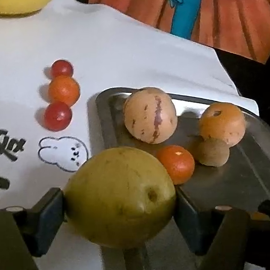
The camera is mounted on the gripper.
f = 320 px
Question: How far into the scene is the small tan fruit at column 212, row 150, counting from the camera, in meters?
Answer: 0.268 meters

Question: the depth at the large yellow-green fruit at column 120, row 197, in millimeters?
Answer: 128 millimeters

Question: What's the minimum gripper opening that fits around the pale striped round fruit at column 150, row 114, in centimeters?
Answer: 4.6 centimeters

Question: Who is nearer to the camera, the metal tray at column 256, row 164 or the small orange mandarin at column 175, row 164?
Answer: the small orange mandarin

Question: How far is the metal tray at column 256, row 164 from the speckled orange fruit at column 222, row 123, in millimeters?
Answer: 64 millimeters

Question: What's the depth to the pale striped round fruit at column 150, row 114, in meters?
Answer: 0.266 meters

